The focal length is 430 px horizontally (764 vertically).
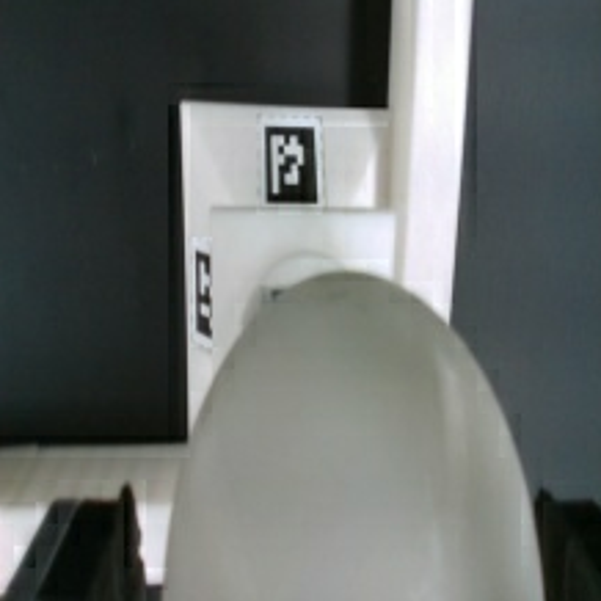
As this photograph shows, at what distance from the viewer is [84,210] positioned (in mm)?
180

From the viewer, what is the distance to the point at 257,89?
0.595 ft

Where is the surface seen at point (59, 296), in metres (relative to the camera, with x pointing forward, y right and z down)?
(0.184, -0.101, -0.001)

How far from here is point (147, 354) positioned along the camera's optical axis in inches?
7.58

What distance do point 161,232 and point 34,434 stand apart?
7.5 cm

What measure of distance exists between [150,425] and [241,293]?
9.1cm

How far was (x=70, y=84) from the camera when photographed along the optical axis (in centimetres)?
17.3

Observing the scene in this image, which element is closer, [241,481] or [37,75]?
[241,481]

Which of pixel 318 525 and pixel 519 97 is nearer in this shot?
pixel 318 525

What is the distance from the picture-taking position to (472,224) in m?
0.203

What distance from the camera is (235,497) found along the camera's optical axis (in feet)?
0.217

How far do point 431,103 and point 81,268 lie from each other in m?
0.146

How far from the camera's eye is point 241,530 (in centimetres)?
6.5

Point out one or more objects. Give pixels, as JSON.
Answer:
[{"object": "bulb", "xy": [351, 436]}]

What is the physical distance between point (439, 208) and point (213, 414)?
121mm

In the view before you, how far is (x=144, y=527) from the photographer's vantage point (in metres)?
0.172

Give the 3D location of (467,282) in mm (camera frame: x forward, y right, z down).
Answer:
(207, 79, -5)
